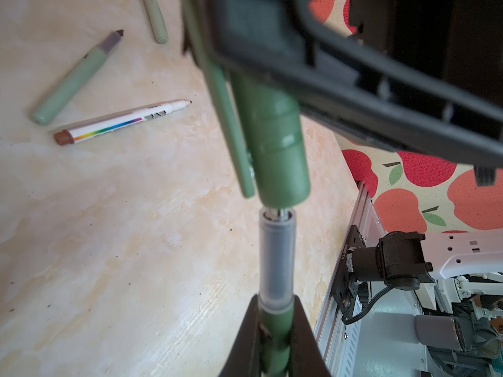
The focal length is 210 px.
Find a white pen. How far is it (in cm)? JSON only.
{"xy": [74, 135], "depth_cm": 15.9}
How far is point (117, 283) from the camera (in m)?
0.164
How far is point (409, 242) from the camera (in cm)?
37.3
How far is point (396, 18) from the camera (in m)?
0.066
